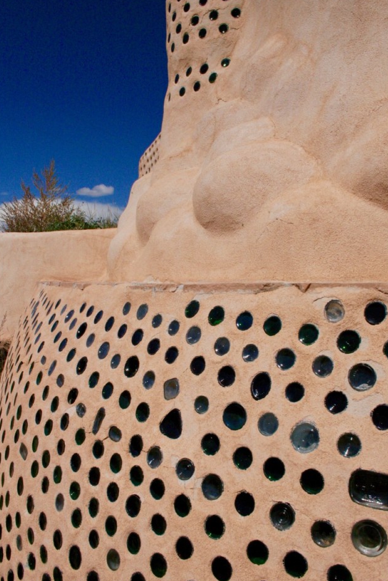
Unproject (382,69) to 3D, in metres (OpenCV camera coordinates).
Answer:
(0.96, -1.13, 2.28)

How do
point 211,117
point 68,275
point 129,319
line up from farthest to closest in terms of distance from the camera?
point 68,275 → point 211,117 → point 129,319

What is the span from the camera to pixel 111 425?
198 cm

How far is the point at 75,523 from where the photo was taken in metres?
1.94

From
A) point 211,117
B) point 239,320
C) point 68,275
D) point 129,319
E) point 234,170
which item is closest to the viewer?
point 239,320

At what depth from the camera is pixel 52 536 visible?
6.63 feet

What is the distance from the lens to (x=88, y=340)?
2379mm

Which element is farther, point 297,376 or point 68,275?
point 68,275

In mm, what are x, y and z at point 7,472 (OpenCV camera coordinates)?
(-1007, 982, 2411)

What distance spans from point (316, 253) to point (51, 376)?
5.09 feet

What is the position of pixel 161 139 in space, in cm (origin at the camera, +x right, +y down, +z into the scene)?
(-29, -133, 394)

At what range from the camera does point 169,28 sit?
3737 mm

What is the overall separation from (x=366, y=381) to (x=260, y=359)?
0.38 metres

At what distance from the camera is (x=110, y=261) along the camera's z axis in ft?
13.1

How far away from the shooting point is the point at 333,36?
2510 millimetres

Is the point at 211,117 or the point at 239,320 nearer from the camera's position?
the point at 239,320

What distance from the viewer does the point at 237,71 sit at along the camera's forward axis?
10.6ft

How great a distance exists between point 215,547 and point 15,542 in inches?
47.6

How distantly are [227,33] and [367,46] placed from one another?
1.42 m

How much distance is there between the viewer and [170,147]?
12.2 ft

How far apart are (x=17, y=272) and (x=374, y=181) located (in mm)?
4860

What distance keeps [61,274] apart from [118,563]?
4.26m
